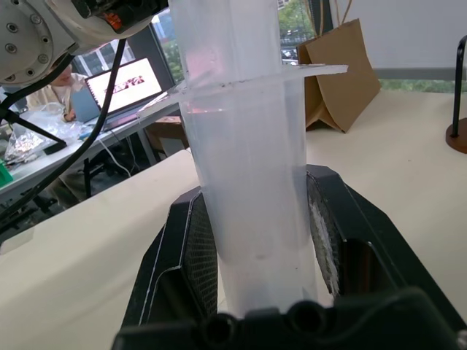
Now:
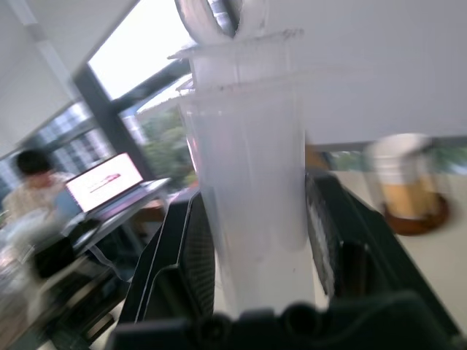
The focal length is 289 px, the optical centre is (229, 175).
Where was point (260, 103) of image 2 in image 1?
moved
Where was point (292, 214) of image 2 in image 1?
moved
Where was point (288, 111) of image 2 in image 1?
moved
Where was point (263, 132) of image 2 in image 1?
moved
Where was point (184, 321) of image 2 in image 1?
on the gripper
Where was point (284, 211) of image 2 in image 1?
moved
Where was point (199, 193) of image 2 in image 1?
on the gripper
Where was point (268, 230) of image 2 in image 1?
moved
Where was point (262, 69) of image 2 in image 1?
moved
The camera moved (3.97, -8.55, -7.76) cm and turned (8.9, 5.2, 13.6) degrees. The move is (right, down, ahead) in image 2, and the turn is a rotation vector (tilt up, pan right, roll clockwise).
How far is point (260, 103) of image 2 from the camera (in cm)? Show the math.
In image 1: it moved, so can't triangulate
Estimated depth ~ 7.5 cm
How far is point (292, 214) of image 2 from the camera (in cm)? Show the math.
In image 1: it moved, so can't triangulate
Estimated depth ~ 9.0 cm
